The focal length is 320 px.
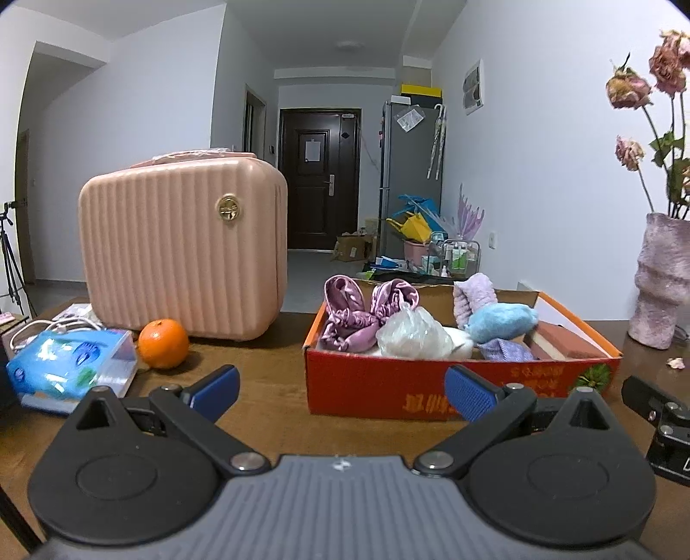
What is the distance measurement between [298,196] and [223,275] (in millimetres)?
4480

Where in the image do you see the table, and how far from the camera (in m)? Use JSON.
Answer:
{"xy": [263, 379], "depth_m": 0.343}

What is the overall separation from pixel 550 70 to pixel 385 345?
4.759 ft

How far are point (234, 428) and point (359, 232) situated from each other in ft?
14.502

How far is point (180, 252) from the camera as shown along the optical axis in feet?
1.195

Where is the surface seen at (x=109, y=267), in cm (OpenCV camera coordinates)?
(-33.0, -2.9, 36.8)

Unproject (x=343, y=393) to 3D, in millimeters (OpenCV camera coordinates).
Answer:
(0, 93, 277)

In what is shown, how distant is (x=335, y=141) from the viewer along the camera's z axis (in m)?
4.368

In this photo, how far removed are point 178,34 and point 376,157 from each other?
125.90 inches

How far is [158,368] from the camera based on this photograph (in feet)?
1.079

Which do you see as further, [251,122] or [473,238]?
[251,122]

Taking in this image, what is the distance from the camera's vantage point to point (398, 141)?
8.917 feet

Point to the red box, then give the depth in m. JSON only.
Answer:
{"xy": [431, 390], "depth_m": 0.267}

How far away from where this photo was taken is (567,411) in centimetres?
7.2

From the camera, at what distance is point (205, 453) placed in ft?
0.202

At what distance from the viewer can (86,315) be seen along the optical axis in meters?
0.404

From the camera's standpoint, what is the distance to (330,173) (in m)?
4.512

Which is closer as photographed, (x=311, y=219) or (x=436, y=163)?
(x=436, y=163)

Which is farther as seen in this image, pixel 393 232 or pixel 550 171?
pixel 393 232
